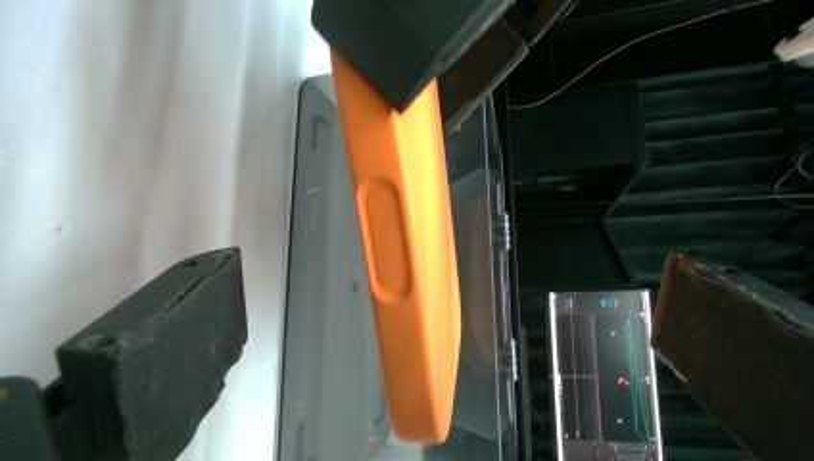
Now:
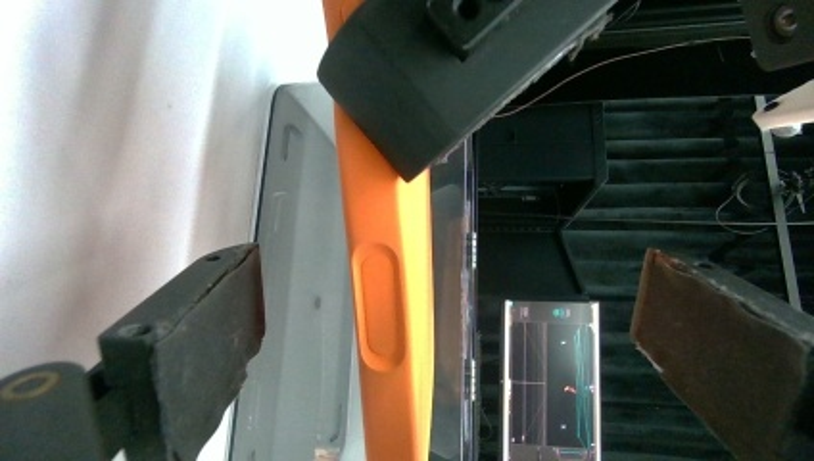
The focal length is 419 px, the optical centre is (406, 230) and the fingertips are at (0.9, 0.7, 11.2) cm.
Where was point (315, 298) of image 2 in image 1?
[352, 284]
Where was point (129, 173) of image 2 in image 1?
[171, 165]
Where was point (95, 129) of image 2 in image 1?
[139, 120]
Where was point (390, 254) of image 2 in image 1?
[392, 187]
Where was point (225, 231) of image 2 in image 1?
[262, 229]
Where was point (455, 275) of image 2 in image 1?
[485, 253]
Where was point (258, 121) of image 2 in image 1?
[287, 115]
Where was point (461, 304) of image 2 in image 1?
[495, 283]
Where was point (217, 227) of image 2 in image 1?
[255, 225]
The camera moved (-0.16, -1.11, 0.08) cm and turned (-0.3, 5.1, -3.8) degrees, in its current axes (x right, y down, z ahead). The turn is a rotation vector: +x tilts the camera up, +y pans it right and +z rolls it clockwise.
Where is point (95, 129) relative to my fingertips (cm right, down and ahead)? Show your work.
In image 1: (139, 120)
Lens distortion: small
Corrected for the turn = (139, 120) rotated by (0.3, -5.1, 3.8) degrees = (92, 91)
Shift in y = 91 - 129 = -38 px
Pixels from centre = 91 - 230 = -139 px
Depth = (focal length * move down - pixels from centre * move ahead) / shift = (419 * (-1.11) - (-139) * 0.08) / (-38) = (-465.09 - (-11.12)) / (-38) = -453.97 / (-38) = 11.9 cm
Right of the camera: about -9.0 cm
Down from the camera: about -2.9 cm
Offset = (right, down, depth) - fingertips = (-9.0, -2.9, 11.9) - (0.9, 0.7, 11.2) = (-9.9, -3.6, 0.7) cm
If I closed now, would that point be between the fingertips? no
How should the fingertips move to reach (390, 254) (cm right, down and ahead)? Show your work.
In image 1: (392, 187)
Lens distortion: small
Corrected for the turn = (392, 187) rotated by (0.3, -5.1, 3.8) degrees = (357, 182)
Shift in y = 182 - 254 = -72 px
Pixels from centre = 182 - 230 = -48 px
Depth = (focal length * move down - pixels from centre * move ahead) / shift = (419 * (-1.11) - (-48) * 0.08) / (-72) = (-465.09 - (-3.84)) / (-72) = -461.25 / (-72) = 6.4 cm
Right of the camera = (x - centre x) * depth / focal length = (390 - 406) * 6.4 / 419 = -0.2 cm
Down from the camera = (y - centre y) * depth / focal length = (254 - 230) * 6.4 / 419 = 0.4 cm
Offset = (right, down, depth) - fingertips = (-0.2, 0.4, 6.4) - (0.9, 0.7, 11.2) = (-1.1, -0.3, -4.8) cm
If I closed now, would that point be between the fingertips? maybe
